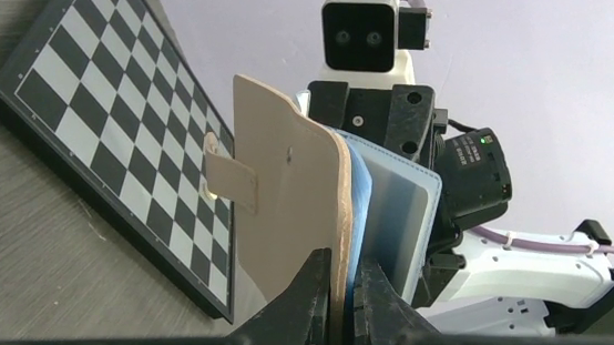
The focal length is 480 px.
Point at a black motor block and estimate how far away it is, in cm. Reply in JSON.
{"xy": [471, 172], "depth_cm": 32.8}
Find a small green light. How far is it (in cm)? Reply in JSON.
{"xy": [487, 138], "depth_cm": 33.7}
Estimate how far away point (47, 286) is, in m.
0.311
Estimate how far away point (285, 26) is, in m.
0.709
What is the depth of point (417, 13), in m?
0.266
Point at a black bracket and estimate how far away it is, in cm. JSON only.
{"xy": [371, 117], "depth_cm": 26.0}
